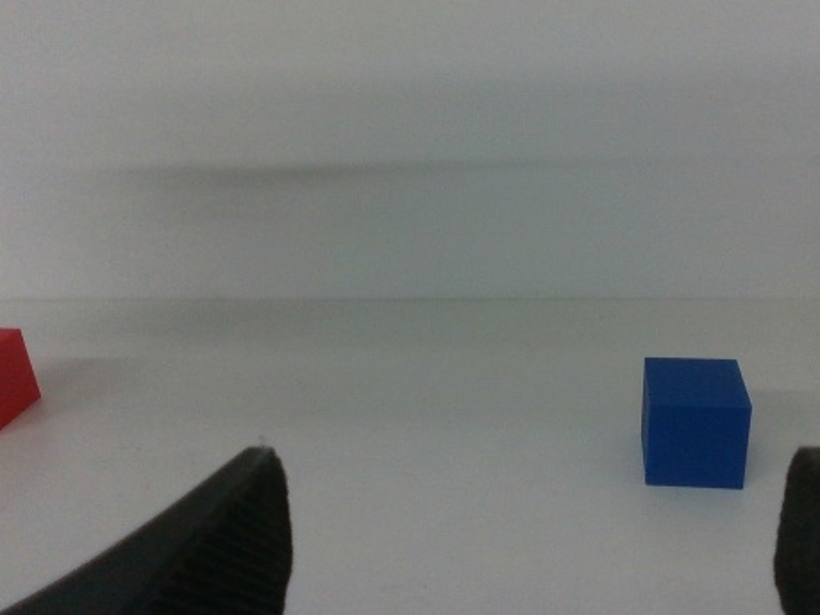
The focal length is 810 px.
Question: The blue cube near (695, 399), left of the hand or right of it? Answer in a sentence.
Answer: To bring the tool in line with the blue cube near (695, 399), nudge it right.

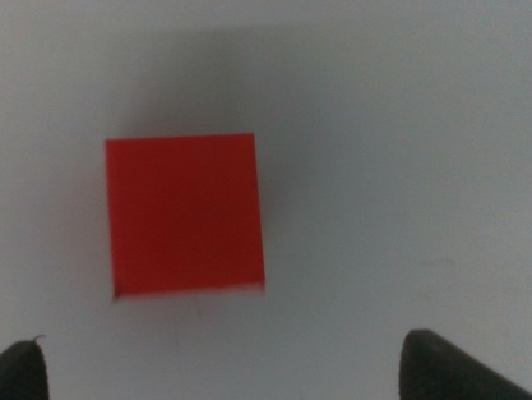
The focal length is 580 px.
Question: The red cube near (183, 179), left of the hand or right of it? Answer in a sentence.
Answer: To bring the tool in line with the red cube near (183, 179), nudge it left.

